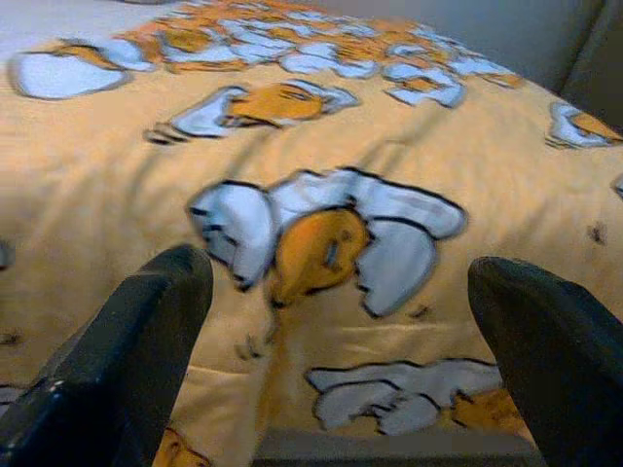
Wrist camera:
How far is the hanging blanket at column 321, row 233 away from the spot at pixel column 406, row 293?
5 inches
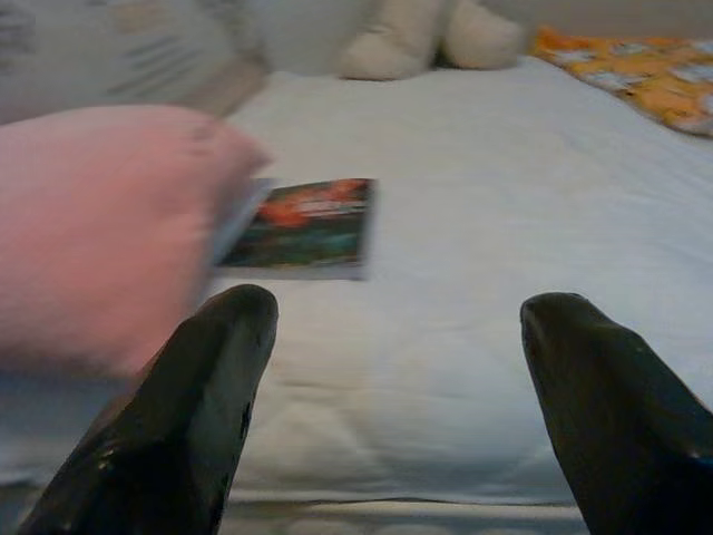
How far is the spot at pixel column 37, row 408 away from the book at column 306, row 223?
11 inches
